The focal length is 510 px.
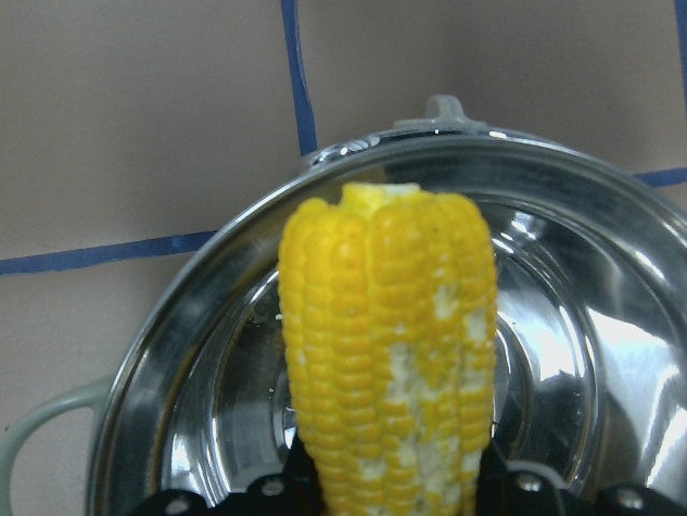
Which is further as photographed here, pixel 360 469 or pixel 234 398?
pixel 234 398

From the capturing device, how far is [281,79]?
29.5 cm

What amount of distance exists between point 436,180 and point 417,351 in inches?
3.25

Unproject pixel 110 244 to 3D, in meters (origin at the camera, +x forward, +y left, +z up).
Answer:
(0.294, 0.134, 0.007)

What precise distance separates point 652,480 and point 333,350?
7.90 inches

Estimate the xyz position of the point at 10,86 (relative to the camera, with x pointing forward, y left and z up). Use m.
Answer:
(0.281, 0.183, 0.094)

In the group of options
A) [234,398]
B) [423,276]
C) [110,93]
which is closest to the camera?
[423,276]

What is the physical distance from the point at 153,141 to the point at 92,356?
12.9 centimetres

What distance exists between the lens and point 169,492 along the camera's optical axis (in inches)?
4.28

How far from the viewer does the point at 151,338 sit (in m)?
0.171

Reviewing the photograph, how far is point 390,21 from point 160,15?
0.131m

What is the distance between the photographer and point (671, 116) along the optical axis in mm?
320

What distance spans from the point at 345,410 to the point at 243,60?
9.41 inches

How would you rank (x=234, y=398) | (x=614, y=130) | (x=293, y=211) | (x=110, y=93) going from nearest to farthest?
(x=293, y=211)
(x=234, y=398)
(x=110, y=93)
(x=614, y=130)

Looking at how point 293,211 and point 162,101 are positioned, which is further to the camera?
point 162,101

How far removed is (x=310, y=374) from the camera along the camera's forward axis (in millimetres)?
114

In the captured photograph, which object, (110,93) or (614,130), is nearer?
(110,93)

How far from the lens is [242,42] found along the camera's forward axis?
291 mm

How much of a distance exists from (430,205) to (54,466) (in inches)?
11.83

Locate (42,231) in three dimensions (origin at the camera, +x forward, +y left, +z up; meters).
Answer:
(0.289, 0.170, 0.015)

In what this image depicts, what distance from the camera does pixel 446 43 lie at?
0.990ft

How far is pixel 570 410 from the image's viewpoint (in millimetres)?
256

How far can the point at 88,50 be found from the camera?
11.15 inches
